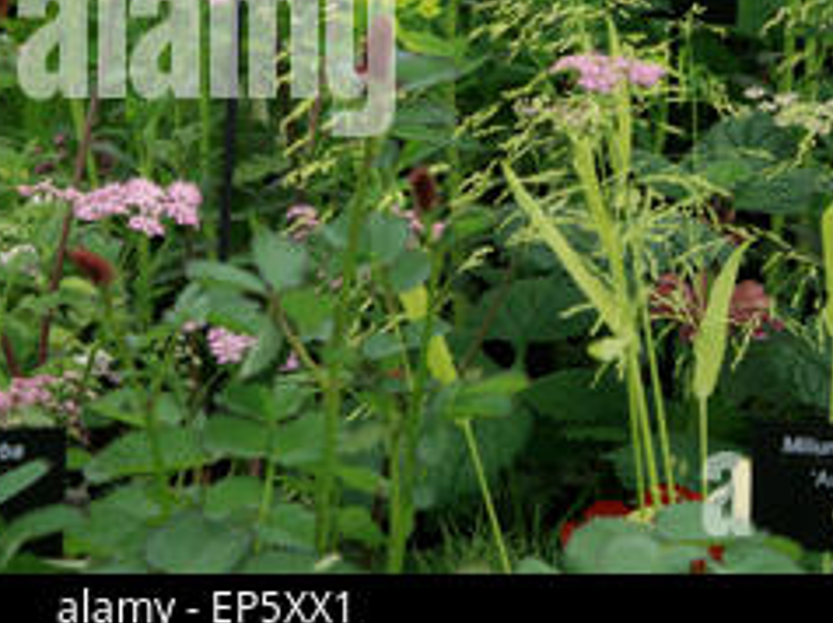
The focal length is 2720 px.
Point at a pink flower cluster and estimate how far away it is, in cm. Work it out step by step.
Position in the image: (131, 204)
Endpoints: (22, 194), (197, 208)
Span in the image = √((197 - 22)² + (208 - 194)²) = 176 px
True span ≈ 9.1 cm
Distance = focal length · true span / span in the image = 2720 · 9.1 / 176 = 140.6 cm
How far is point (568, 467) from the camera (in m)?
1.69
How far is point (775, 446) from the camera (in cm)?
138.5
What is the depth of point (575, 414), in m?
1.62
